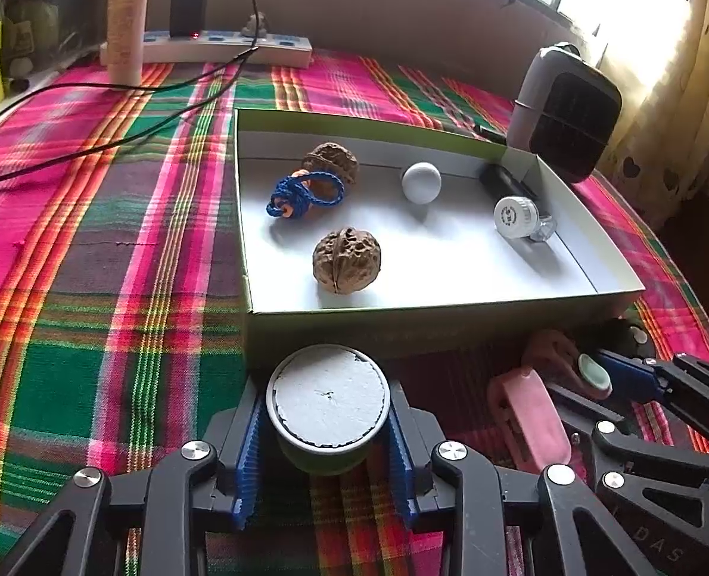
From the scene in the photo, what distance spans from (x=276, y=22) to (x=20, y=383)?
59.0 centimetres

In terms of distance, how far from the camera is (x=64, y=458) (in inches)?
3.33

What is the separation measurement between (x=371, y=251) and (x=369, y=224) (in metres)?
0.055

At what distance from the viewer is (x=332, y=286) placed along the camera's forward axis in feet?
0.483

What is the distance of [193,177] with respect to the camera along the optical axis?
0.191 meters

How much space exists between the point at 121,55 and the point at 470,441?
379 millimetres

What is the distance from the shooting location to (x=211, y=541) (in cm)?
8.6

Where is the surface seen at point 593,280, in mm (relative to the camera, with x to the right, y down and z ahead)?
(175, -5, 228)

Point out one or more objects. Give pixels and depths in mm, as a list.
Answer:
- round tin (329,398): 96 mm

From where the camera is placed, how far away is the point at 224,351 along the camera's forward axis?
13.0cm

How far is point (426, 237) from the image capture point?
8.07 inches

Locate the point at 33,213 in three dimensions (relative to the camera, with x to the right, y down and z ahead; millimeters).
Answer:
(-176, -42, 142)

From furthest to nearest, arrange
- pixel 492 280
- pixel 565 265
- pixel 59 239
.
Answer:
pixel 565 265 > pixel 492 280 > pixel 59 239

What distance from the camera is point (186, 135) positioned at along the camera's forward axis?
21.8cm

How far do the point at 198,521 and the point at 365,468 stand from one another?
69mm

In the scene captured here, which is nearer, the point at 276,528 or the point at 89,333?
the point at 276,528

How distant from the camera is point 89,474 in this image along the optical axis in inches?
2.27

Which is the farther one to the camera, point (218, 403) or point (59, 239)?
point (59, 239)
